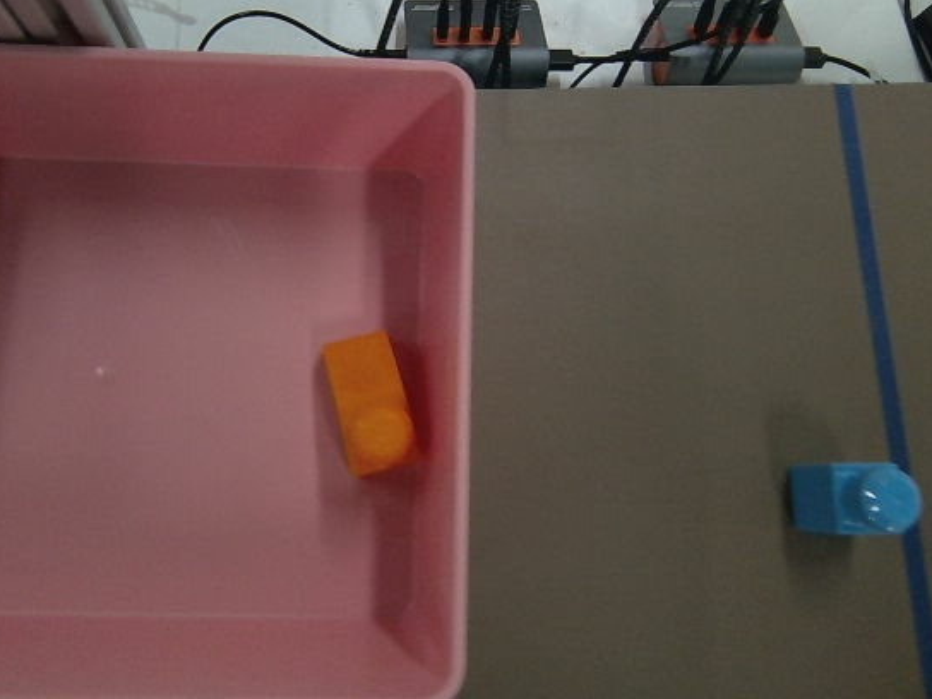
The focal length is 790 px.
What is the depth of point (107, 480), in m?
0.373
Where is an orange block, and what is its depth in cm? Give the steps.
Location: (362, 369)
Edge pixels: (338, 411), (405, 395)
Apparent span = sqrt((405 - 338)**2 + (411 - 395)**2) = 69 px
Physical span ~ 3.0 cm
Distance from the camera = focal length * physical span / apparent span = 790 * 3.0 / 69 = 34.3 cm
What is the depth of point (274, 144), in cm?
38.8
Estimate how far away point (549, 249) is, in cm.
41.4
